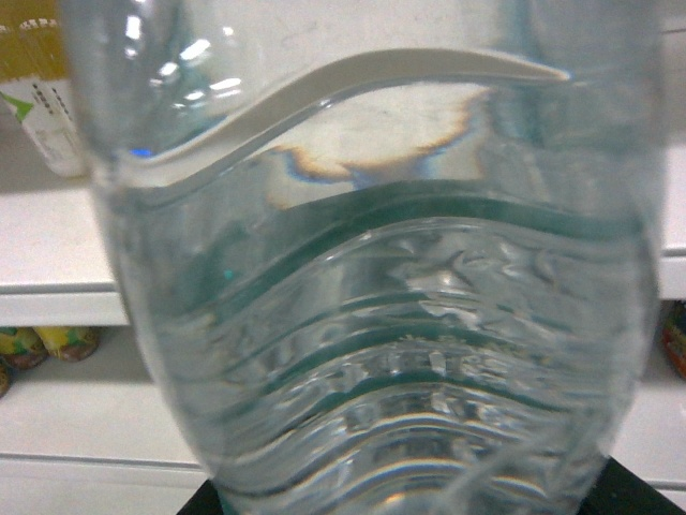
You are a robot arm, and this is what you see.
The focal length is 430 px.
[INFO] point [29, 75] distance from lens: 38 cm
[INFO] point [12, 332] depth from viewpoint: 62 cm
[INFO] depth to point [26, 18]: 35 cm
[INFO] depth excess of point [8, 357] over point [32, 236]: 26 cm
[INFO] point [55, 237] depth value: 37 cm
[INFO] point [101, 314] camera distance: 32 cm
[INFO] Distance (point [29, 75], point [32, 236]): 14 cm
